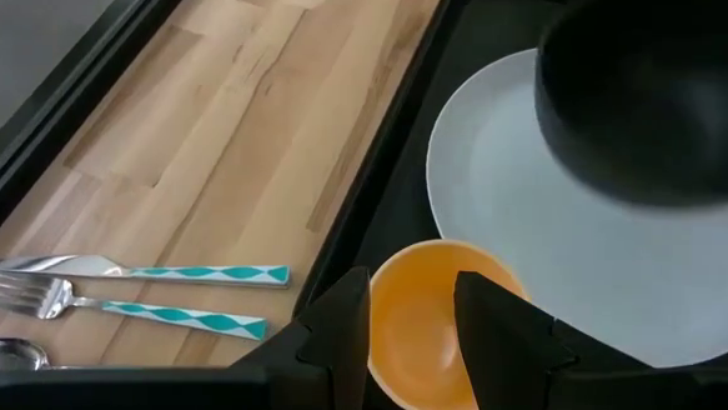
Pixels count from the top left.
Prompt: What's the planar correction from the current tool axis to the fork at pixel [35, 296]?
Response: left 25.9 centimeters, down 10.1 centimeters

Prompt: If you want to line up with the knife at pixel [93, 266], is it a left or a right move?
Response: left

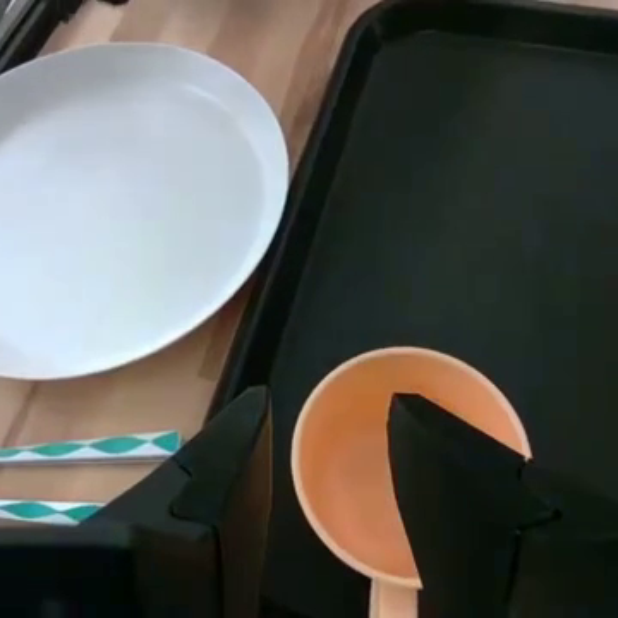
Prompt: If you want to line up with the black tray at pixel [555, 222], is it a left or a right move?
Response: right

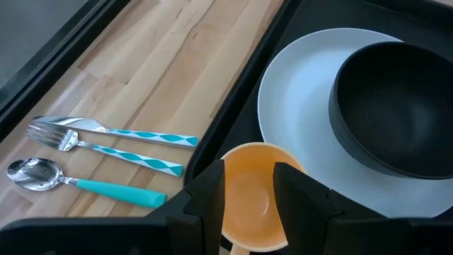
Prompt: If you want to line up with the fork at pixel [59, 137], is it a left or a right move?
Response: left

